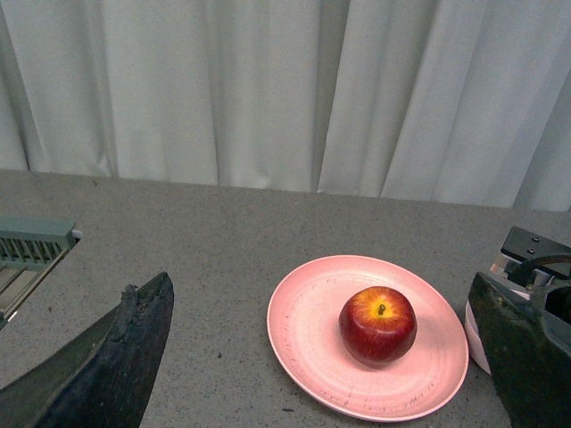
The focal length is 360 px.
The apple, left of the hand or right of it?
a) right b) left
a
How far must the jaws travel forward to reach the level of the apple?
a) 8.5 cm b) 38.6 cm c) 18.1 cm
c
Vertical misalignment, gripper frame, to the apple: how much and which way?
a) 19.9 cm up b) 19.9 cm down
b
